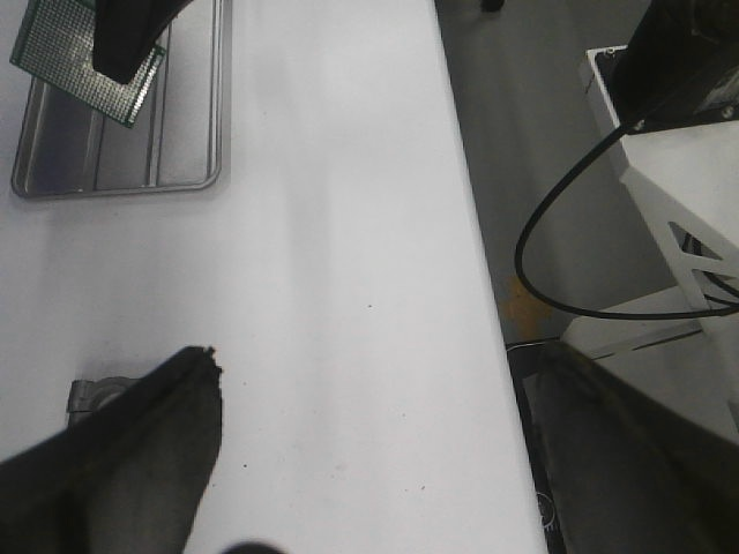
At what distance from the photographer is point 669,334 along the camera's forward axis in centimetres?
66.2

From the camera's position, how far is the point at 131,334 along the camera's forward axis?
364 millimetres

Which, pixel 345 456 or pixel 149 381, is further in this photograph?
pixel 345 456

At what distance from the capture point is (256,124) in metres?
0.433

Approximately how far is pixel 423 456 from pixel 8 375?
0.258 meters

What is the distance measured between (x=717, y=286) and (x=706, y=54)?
224 millimetres

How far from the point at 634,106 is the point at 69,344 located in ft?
1.392

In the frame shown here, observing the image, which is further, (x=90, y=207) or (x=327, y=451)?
(x=90, y=207)

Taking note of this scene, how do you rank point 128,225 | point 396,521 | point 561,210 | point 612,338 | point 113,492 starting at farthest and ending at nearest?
point 561,210 → point 612,338 → point 128,225 → point 396,521 → point 113,492

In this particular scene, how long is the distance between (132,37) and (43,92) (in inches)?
6.11

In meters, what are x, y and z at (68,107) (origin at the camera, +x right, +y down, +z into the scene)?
(-0.230, -0.109, 0.435)

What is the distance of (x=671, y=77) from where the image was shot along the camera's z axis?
15.44 inches

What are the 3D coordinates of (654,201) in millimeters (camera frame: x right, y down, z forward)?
(215, -38, 432)

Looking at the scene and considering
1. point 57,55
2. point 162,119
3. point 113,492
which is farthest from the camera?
point 162,119

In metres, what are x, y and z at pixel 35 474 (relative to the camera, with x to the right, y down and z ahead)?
(-0.038, 0.026, 0.065)

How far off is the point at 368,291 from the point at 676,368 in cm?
43.0

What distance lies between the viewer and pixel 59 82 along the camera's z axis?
0.370 m

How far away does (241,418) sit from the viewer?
343 millimetres

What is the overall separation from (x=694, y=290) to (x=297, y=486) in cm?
38.4

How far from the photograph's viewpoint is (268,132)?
0.430 m

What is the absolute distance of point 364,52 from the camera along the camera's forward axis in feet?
1.521

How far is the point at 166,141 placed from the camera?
16.64 inches

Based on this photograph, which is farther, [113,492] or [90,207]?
[90,207]
